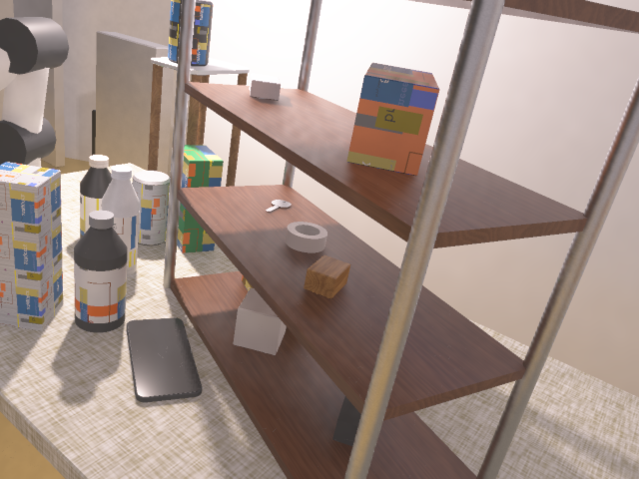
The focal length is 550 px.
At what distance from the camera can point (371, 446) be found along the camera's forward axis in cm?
43.0

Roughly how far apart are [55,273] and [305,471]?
0.416m

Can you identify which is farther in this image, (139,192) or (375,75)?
(139,192)

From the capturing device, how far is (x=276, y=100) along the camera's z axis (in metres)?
0.711

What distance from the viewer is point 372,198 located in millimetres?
416

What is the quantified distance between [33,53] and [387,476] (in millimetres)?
787

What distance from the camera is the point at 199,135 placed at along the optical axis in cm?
114.8

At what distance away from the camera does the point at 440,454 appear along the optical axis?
616mm

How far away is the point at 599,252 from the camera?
39.59 inches

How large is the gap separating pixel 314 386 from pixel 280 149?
12.40 inches

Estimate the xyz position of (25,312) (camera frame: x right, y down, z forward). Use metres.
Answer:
(-0.378, 0.095, 0.683)

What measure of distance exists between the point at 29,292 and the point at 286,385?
344 millimetres

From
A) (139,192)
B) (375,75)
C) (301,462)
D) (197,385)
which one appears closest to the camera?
(375,75)

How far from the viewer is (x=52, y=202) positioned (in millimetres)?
665

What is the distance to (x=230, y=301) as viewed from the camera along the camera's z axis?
32.38 inches

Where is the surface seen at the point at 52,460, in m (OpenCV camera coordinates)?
(-0.274, 0.227, 0.546)

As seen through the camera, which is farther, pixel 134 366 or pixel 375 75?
pixel 134 366

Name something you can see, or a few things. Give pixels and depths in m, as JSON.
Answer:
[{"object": "block", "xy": [265, 87], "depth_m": 0.701}, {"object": "can", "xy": [199, 33], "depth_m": 0.949}, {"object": "phone", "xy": [162, 360], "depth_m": 0.675}]
